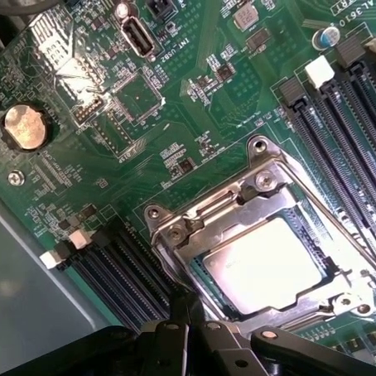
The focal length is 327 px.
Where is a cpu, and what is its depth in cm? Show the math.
Location: (264, 265)
Endpoints: (228, 296), (300, 241)
Size in the image = √((300 − 228)² + (296 − 241)²) = 91 px
Actual size ≈ 4.3 cm
Depth = focal length × actual size / size in the image = 327 × 4.3 / 91 = 15.5 cm
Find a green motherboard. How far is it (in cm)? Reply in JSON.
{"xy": [186, 108], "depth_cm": 13.6}
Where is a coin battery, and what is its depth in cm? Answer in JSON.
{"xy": [27, 126], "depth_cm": 14.6}
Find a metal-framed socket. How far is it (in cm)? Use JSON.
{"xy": [260, 194], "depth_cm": 13.8}
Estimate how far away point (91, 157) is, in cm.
15.1
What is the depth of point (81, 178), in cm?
15.6
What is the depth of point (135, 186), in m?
0.153
